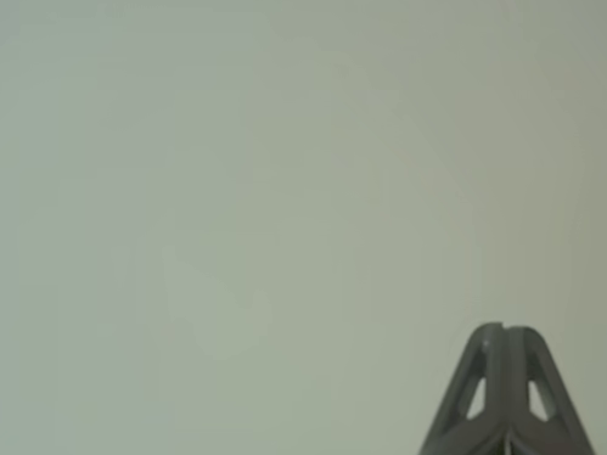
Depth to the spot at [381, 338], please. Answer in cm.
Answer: 81.7
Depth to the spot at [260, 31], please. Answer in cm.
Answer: 69.0
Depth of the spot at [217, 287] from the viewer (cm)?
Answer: 81.5
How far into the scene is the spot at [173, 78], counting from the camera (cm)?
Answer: 72.1
